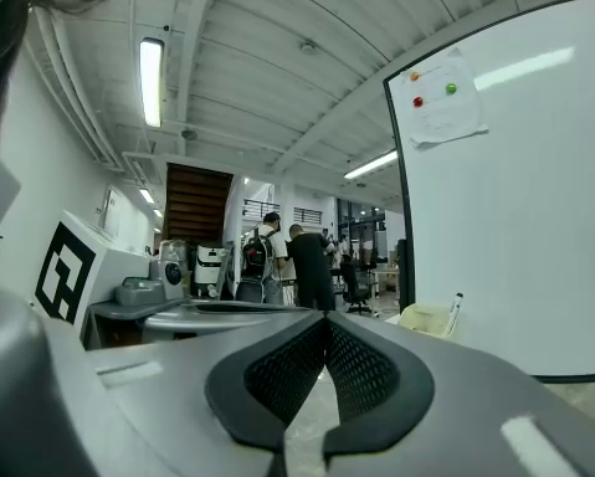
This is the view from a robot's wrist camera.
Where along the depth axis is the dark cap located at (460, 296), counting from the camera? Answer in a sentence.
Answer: In this image, the depth of the dark cap located at (460, 296) is roughly 27.6 cm.
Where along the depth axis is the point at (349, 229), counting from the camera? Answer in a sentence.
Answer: In this image, the depth of the point at (349, 229) is roughly 343.5 cm.
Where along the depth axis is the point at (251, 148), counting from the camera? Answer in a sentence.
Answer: In this image, the depth of the point at (251, 148) is roughly 280.1 cm.
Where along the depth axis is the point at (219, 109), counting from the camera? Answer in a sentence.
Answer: In this image, the depth of the point at (219, 109) is roughly 192.3 cm.
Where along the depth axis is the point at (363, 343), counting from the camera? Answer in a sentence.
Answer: In this image, the depth of the point at (363, 343) is roughly 7.6 cm.
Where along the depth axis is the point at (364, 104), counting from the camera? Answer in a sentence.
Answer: In this image, the depth of the point at (364, 104) is roughly 151.6 cm.
